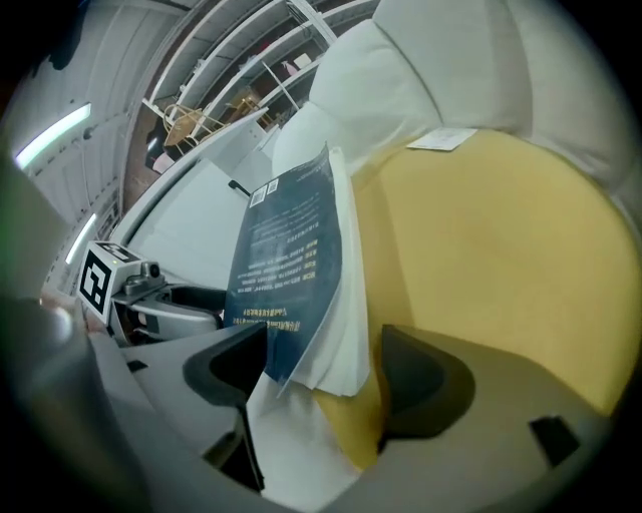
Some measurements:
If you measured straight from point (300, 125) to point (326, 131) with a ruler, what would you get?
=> ~0.062 meters
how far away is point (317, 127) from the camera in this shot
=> ~0.212 meters
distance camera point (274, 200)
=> ~0.200 meters
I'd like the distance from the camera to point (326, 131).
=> ~0.207 meters
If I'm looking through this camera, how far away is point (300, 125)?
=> ~0.227 meters
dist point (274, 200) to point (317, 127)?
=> ~0.153 meters
